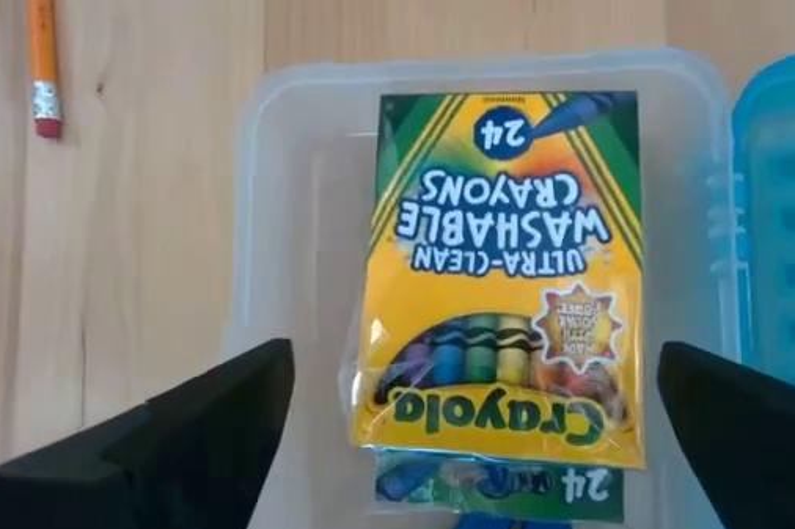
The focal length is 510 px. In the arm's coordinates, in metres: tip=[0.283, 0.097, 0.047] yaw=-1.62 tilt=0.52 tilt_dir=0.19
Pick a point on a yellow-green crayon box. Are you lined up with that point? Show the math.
Yellow-green crayon box: at (498, 363)
Where the gripper would land: (481, 368)
Offset right in the picture ≈ 0.004 m
Offset up in the picture ≈ 0.001 m
Picture right, in the arm's axes = (cos(yaw), sin(yaw)) = (cos(-1.62), sin(-1.62)) = (-0.049, -0.999)
Picture up, in the arm's axes = (-sin(yaw), cos(yaw)) = (0.999, -0.049)
Move = offset right · picture right + offset up · picture up = 0.004 · (-0.049, -0.999) + 0.001 · (0.999, -0.049) = (0.001, -0.004) m
New position = tip + move = (0.283, 0.097) + (0.001, -0.004) = (0.284, 0.093) m
Distance to move = √(0.001² + (-0.004)²) = 0.004 m
Lined up (within 0.02 m)? 0.004 < 0.02, so yes
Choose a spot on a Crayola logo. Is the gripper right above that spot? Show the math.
Crayola logo: at (512, 413)
Where the gripper would land: (481, 368)
Offset right in the picture ≈ 0.008 m
Offset up in the picture ≈ -0.011 m
Picture right, in the arm's axes = (cos(yaw), sin(yaw)) = (cos(-1.62), sin(-1.62)) = (-0.049, -0.999)
Picture up, in the arm's axes = (-sin(yaw), cos(yaw)) = (0.999, -0.049)
Move = offset right · picture right + offset up · picture up = 0.008 · (-0.049, -0.999) + (-0.011) · (0.999, -0.049) = (-0.011, -0.007) m
New position = tip + move = (0.283, 0.097) + (-0.011, -0.007) = (0.272, 0.090) m
Distance to move = √((-0.011)² + (-0.007)²) = 0.013 m
Lined up (within 0.02 m)? 0.013 < 0.02, so yes
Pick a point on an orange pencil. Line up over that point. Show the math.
Orange pencil: at (47, 116)
Where the gripper would land: (481, 368)
Offset right in the picture ≈ -0.157 m
Offset up in the picture ≈ 0.088 m
Picture right, in the arm's axes = (cos(yaw), sin(yaw)) = (cos(-1.62), sin(-1.62)) = (-0.049, -0.999)
Picture up, in the arm's axes = (-sin(yaw), cos(yaw)) = (0.999, -0.049)
Move = offset right · picture right + offset up · picture up = -0.157 · (-0.049, -0.999) + 0.088 · (0.999, -0.049) = (0.096, 0.153) m
New position = tip + move = (0.283, 0.097) + (0.096, 0.153) = (0.379, 0.250) m
Distance to move = √(0.096² + 0.153²) = 0.181 m
Already lined up (within 0.02 m)? 0.181 ≥ 0.02, so no
